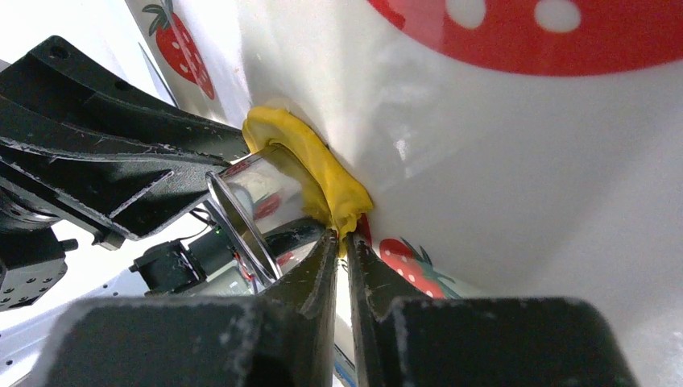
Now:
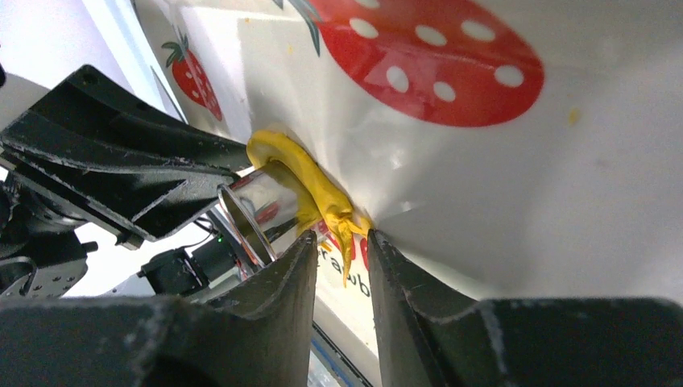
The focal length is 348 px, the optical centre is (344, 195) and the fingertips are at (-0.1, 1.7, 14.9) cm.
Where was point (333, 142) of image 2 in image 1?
[348, 119]
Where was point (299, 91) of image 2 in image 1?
[305, 55]
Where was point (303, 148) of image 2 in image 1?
[310, 128]
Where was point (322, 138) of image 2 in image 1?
[335, 114]
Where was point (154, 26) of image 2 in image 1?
out of view
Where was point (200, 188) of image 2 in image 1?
[187, 179]
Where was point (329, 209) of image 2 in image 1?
[340, 203]
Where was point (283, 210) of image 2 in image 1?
[285, 202]
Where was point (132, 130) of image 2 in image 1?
[108, 112]
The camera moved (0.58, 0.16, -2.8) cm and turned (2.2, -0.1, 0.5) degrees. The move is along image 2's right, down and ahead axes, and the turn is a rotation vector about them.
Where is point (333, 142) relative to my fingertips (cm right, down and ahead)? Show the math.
In image 1: (348, 119)
Lens distortion: small
Without the rotation = (348, 119) rotated by (-2.2, 0.1, -0.5) degrees = (348, 133)
Parallax in x = 348 - 333 = 15 px
Pixels from centre = 348 - 344 = 4 px
Depth = (focal length * move right - pixels from centre * move ahead) / parallax = (348 * 0.58 - 4 * (-2.8)) / 15 = (201.84 - (-11.2)) / 15 = 213.04 / 15 = 14.2 cm
Right of the camera = (x - centre x) * depth / focal length = (333 - 344) * 14.2 / 348 = -0.4 cm
Down from the camera = (y - centre y) * depth / focal length = (142 - 195) * 14.2 / 348 = -2.2 cm
Offset = (right, down, depth) - fingertips = (-0.4, -2.2, 14.2) - (-0.1, 1.7, 14.9) = (-0.3, -3.9, -0.7) cm
Between the fingers? no
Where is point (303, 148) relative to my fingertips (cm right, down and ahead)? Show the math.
In image 1: (310, 128)
Lens distortion: small
Without the rotation = (310, 128) rotated by (-2.2, 0.1, -0.5) degrees = (310, 142)
Parallax in x = 310 - 303 = 7 px, too small to triangulate
Depth: about 15.9 cm
Right of the camera = (x - centre x) * depth / focal length = (303 - 344) * 15.9 / 348 = -1.9 cm
Down from the camera = (y - centre y) * depth / focal length = (148 - 195) * 15.9 / 348 = -2.1 cm
Offset = (right, down, depth) - fingertips = (-1.9, -2.1, 15.9) - (-0.1, 1.7, 14.9) = (-1.8, -3.8, 1.0) cm
Between the fingers? no
